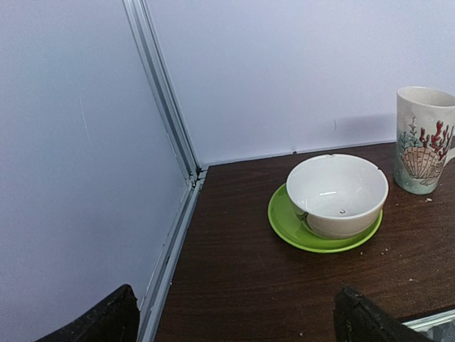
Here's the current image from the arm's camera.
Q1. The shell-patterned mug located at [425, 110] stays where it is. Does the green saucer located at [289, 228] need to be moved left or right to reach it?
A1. right

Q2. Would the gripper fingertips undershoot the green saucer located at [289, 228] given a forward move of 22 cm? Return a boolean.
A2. false

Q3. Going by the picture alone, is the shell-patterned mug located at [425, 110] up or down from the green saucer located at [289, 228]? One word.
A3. up

